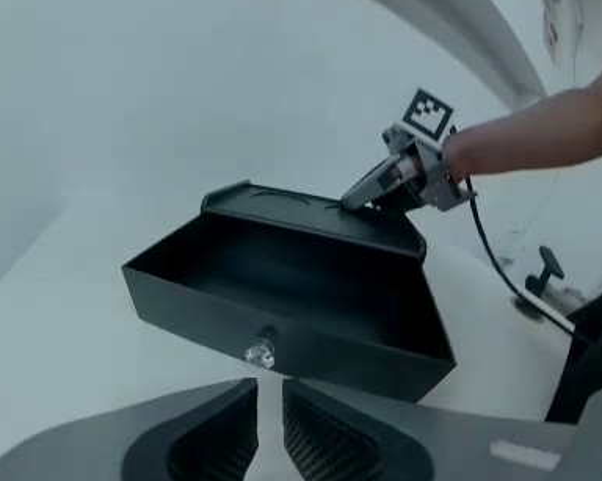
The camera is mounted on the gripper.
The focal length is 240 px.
Q: please estimate depth for point (475,334)
Roughly is fine.
A: The camera is 25 cm from point (475,334).
Q: please estimate depth for point (187,420)
Roughly is fine.
A: The camera is 6 cm from point (187,420).
Q: please estimate depth for point (251,66)
Roughly is fine.
A: The camera is 42 cm from point (251,66).
Q: please estimate depth for point (251,85)
Roughly is fine.
A: The camera is 44 cm from point (251,85).
Q: please estimate depth for point (246,231)
Roughly is fine.
A: The camera is 25 cm from point (246,231).
Q: please estimate depth for point (469,325)
Roughly is fine.
A: The camera is 27 cm from point (469,325).
